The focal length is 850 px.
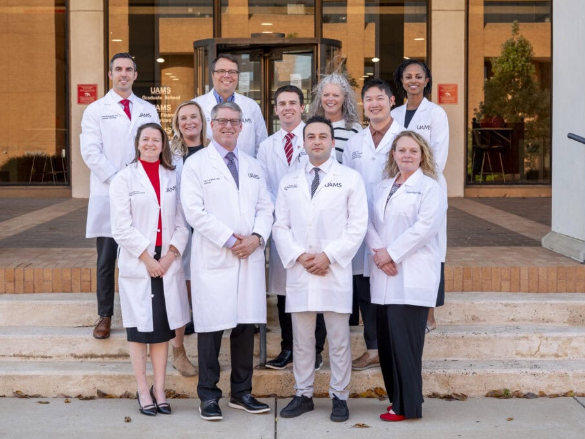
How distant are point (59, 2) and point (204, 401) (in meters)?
10.9

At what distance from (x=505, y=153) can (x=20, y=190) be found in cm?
839

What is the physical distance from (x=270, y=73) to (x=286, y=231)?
7.74m

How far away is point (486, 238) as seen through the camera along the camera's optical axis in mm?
8885

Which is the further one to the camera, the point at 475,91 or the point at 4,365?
the point at 475,91

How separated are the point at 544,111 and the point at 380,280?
1035 cm

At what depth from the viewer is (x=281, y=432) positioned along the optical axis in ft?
17.1

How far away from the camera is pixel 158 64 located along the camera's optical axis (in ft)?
47.6

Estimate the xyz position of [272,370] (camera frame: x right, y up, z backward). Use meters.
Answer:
(-0.14, -1.06, -6.00)

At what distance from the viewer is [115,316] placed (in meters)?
6.59

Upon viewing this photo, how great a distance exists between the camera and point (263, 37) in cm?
1308

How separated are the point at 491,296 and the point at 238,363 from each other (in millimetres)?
2301

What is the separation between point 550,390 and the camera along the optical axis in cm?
598

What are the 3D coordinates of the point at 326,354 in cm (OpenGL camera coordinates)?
(25, -101, -636)

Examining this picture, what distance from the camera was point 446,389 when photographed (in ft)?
19.6

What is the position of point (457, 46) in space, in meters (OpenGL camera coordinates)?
(2.77, 2.92, -14.40)

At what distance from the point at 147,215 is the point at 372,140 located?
5.30 ft

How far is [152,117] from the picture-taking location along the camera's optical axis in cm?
636

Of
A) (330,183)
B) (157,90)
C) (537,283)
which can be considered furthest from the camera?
(157,90)

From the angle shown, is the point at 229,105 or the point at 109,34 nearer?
the point at 229,105

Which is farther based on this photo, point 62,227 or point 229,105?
point 62,227

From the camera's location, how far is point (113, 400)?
588 centimetres

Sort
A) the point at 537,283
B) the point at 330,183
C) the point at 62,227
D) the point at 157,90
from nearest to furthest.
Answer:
the point at 330,183, the point at 537,283, the point at 62,227, the point at 157,90
